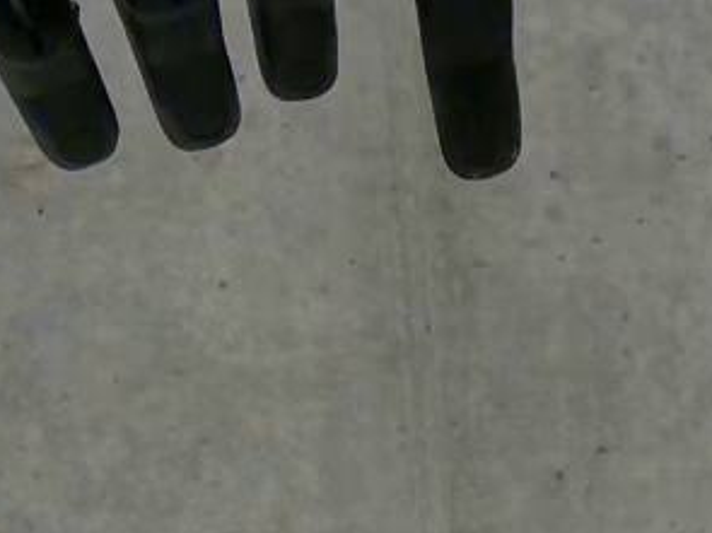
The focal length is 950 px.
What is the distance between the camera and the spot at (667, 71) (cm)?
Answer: I'd estimate 73 cm.
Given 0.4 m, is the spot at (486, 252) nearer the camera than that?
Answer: No
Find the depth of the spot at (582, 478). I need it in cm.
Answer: 70 cm from the camera.
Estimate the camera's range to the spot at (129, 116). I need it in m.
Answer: The camera is 0.66 m from the spot at (129, 116).
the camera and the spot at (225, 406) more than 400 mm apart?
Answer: Yes
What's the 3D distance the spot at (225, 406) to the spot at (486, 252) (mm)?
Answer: Straight line: 217 mm.
